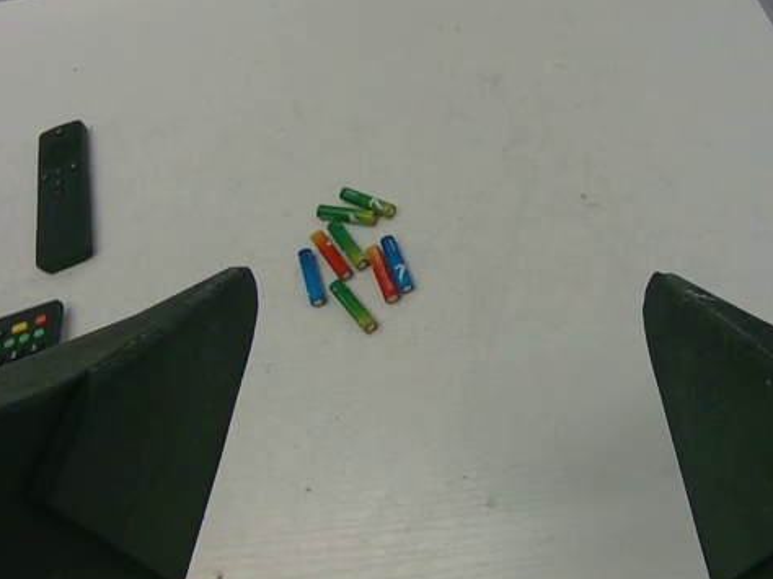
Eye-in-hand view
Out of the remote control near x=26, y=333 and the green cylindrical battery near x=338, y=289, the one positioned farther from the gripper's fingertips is the remote control.
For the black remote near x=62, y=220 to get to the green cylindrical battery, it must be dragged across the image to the right.
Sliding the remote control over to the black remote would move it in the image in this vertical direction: up.
